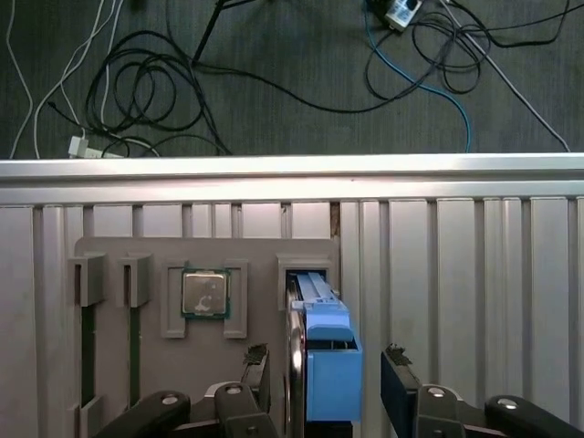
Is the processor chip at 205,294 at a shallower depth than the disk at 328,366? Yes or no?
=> No.
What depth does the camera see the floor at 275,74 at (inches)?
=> 44 in.
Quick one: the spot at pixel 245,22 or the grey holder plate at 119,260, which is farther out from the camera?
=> The spot at pixel 245,22.
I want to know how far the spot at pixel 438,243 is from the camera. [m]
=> 0.30 m.
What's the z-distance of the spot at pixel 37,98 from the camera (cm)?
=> 113 cm.
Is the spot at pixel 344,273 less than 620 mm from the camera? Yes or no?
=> Yes.
